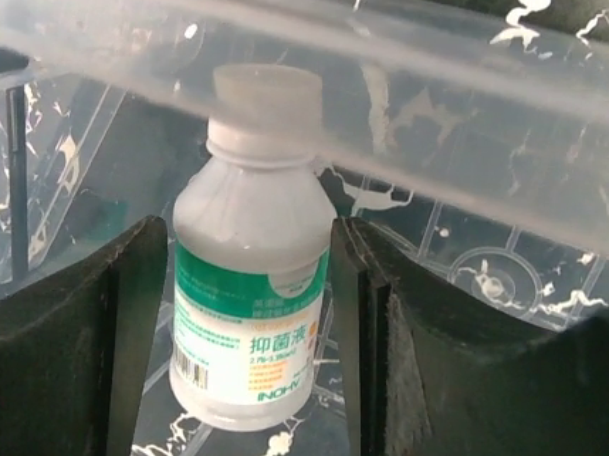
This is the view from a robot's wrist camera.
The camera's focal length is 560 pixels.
Input: Give me the fingertip distance to the bottle.
Output: approximately 0.5 in
